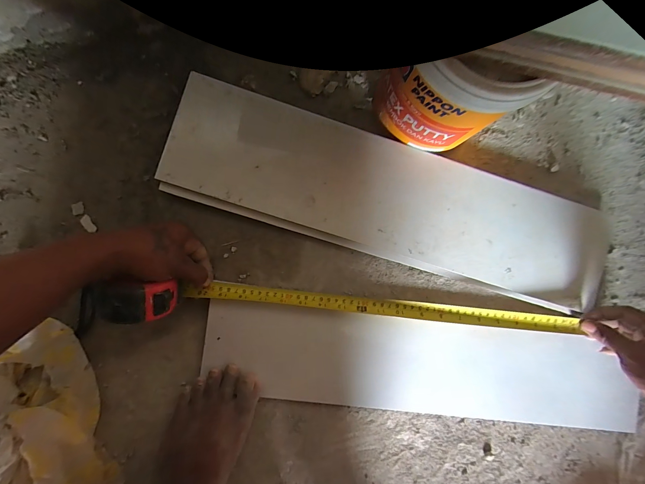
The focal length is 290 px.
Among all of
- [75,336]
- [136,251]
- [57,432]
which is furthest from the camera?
[75,336]

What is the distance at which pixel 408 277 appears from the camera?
1.302ft

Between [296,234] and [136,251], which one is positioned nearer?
[136,251]

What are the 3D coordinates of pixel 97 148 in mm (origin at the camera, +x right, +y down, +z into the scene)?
(-295, -122, 374)

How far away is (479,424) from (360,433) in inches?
6.63

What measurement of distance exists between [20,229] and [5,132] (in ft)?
0.43

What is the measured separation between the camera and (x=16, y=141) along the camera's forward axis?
14.75 inches

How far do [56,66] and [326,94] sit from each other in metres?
0.36

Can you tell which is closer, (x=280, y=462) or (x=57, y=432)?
(x=57, y=432)

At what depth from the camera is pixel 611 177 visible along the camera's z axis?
42.1 centimetres

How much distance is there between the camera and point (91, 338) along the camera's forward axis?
362 mm

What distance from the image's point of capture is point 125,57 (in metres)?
0.37

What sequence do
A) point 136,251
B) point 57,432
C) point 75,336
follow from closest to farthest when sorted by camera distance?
point 136,251, point 57,432, point 75,336

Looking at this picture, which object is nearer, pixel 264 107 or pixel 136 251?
pixel 136 251

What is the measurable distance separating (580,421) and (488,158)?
404 millimetres

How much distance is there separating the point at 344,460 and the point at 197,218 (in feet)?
1.24

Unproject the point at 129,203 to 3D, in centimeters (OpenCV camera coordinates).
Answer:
(-25.4, -5.0, 37.5)

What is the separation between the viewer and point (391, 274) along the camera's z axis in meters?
0.40

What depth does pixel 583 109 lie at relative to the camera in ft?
1.38

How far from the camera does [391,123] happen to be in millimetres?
363

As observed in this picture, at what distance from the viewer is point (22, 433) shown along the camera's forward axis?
1.006ft

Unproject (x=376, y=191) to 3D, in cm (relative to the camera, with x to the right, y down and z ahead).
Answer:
(7.0, -6.5, 36.6)

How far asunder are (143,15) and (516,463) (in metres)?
0.79
